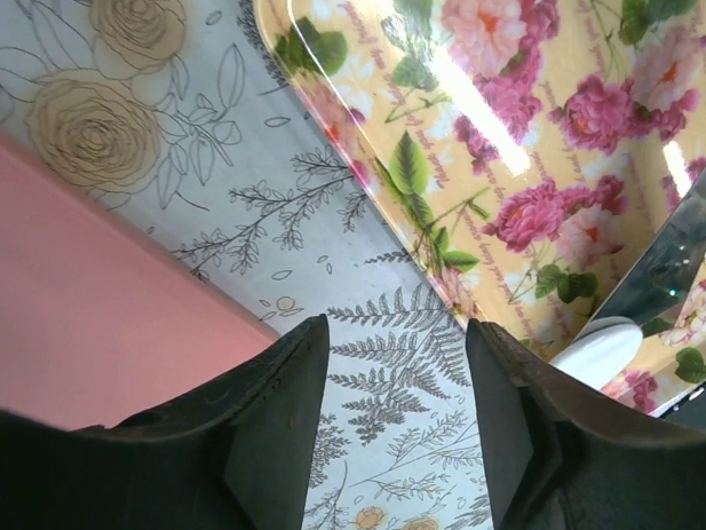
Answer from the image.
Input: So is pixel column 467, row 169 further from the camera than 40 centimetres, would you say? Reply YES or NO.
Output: NO
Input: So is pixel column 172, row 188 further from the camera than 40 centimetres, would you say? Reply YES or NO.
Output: NO
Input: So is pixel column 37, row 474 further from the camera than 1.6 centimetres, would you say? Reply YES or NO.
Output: YES
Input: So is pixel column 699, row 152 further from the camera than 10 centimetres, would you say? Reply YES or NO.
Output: YES
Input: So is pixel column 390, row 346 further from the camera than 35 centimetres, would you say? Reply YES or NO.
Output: NO
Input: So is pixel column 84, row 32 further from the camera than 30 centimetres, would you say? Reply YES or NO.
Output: NO
